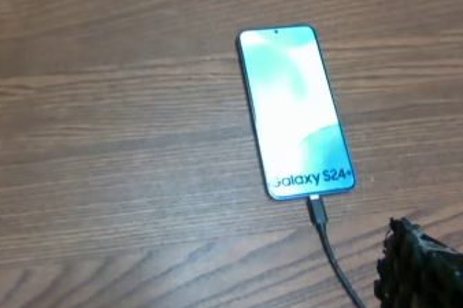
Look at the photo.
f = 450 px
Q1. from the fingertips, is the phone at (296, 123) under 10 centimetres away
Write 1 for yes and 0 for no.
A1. 0

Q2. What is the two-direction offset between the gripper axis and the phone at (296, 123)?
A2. 10.3 centimetres to the right, 12.4 centimetres down

